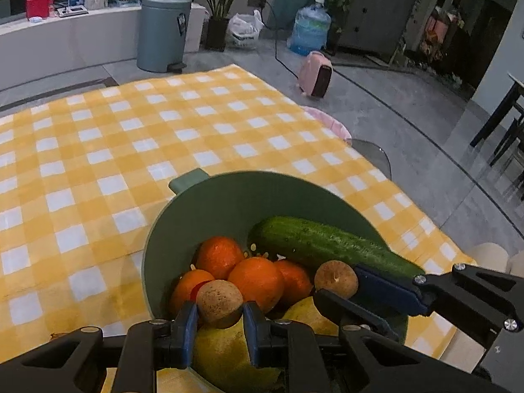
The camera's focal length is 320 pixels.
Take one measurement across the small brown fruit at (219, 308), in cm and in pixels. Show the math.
Real size ≈ 2.5 cm
Edges: (219, 280), (219, 329)
Size in the image = 329 - 280 = 49 px
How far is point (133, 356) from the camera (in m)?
0.081
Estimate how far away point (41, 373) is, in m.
0.064
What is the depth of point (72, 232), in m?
0.286
